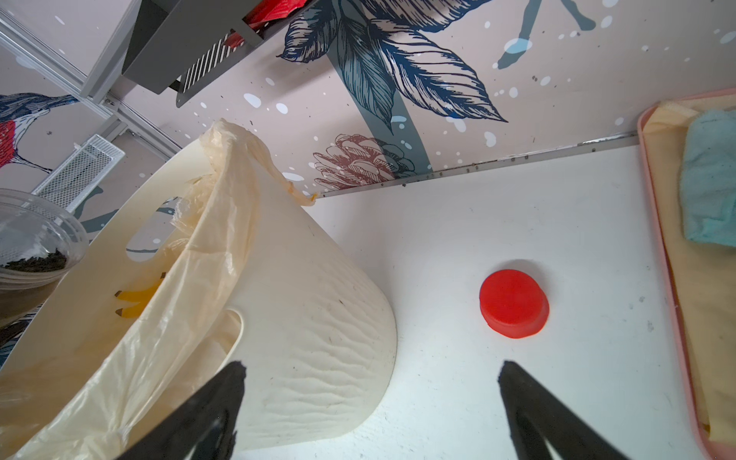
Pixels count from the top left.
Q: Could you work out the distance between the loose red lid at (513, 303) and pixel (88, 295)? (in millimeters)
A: 463 mm
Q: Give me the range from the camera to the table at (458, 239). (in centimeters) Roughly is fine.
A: 40 cm
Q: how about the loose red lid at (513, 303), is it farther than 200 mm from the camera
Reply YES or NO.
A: YES
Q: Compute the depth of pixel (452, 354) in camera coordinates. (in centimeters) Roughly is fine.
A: 32 cm
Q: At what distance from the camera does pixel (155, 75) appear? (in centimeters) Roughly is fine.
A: 30 cm
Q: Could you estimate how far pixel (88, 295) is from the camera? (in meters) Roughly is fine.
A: 0.28 m
